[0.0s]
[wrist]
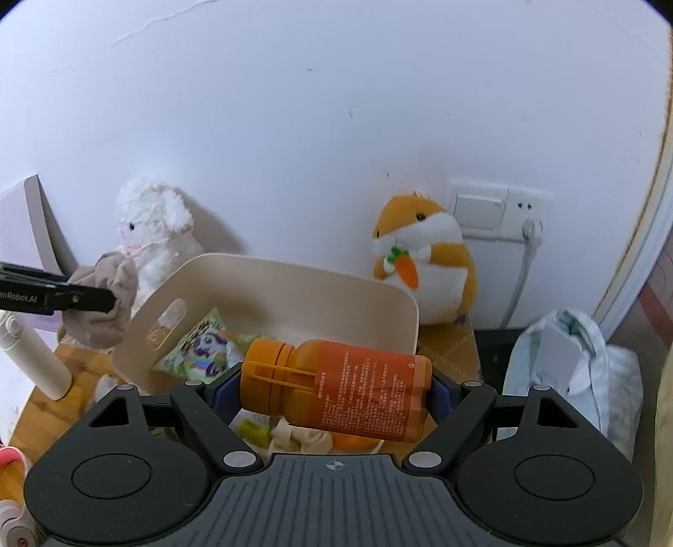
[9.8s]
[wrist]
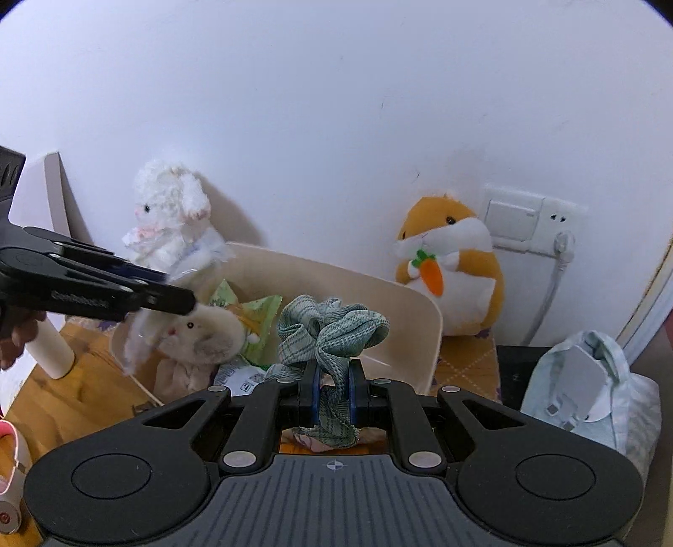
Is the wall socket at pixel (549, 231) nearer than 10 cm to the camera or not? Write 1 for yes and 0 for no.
0
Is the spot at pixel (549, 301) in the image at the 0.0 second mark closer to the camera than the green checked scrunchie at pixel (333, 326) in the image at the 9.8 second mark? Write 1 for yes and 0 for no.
0
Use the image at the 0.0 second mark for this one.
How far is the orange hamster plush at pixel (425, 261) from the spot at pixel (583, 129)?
31.5 cm.
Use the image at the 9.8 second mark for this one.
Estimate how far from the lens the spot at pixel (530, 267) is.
38.2 cm.
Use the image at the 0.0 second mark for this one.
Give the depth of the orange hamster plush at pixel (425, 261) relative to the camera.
35.1 cm.
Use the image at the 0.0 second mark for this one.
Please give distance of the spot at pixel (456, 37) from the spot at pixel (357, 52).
12.0 cm.
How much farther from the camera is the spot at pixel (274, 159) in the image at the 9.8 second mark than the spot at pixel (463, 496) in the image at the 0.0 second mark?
33.2 cm.
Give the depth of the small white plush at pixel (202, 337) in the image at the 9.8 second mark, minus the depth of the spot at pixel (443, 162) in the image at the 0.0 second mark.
-10.3 cm.
